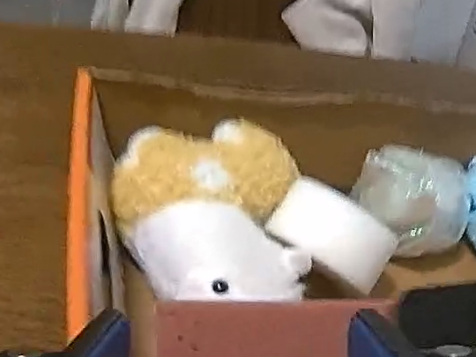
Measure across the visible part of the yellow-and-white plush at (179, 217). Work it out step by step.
Physical size ≈ 7.2 cm
Edges: (117, 223), (273, 209)
Size in pixels = √((273 − 117)² + (223 − 209)²) = 157 px
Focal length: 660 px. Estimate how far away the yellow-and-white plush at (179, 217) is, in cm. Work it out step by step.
Distance from the camera = focal length × physical size ÷ size in pixels = 660 × 7.2 ÷ 157 = 30.3 cm
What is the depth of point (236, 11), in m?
1.065
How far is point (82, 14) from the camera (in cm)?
235.5
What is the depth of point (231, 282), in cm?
26.1
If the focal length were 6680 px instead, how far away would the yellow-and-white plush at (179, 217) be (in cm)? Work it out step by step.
Distance from the camera = focal length × physical size ÷ size in pixels = 6680 × 7.2 ÷ 157 = 306.3 cm
